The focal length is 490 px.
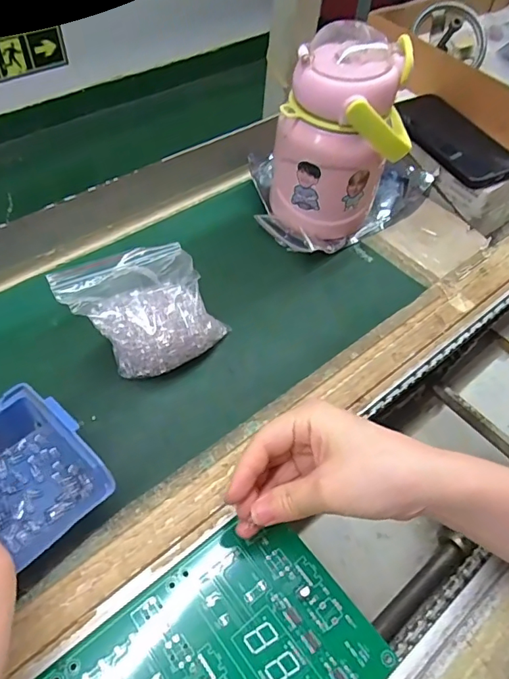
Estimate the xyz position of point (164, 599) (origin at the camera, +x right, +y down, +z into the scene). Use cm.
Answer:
(-5.5, 15.8, 30.0)

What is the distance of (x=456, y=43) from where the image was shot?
59.8 centimetres

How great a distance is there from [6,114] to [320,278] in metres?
1.531

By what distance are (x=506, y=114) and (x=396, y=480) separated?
441 mm

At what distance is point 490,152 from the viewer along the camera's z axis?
0.512 metres

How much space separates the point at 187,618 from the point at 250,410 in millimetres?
141

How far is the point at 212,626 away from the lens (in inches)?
11.53

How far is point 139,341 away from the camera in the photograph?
35.0 cm

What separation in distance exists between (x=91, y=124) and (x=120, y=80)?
178 millimetres

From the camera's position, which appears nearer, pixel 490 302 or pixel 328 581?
pixel 328 581

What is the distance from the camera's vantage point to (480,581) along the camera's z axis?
1.033ft

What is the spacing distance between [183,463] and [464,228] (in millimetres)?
355

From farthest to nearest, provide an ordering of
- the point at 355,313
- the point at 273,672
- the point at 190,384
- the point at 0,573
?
the point at 355,313 → the point at 190,384 → the point at 273,672 → the point at 0,573

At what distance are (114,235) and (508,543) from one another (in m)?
0.403

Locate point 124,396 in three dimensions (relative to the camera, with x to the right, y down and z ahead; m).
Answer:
(-0.099, 0.043, 0.376)

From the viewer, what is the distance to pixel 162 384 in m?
0.385

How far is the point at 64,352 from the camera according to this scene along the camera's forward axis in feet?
1.319

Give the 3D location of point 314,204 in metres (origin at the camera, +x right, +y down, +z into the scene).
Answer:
(0.054, -0.121, 0.442)

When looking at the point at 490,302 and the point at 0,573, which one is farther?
the point at 490,302

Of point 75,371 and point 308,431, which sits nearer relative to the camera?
point 308,431

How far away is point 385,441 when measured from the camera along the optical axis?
28.1cm

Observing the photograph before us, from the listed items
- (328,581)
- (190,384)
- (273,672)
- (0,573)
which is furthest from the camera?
(190,384)

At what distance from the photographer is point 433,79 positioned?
0.558 metres
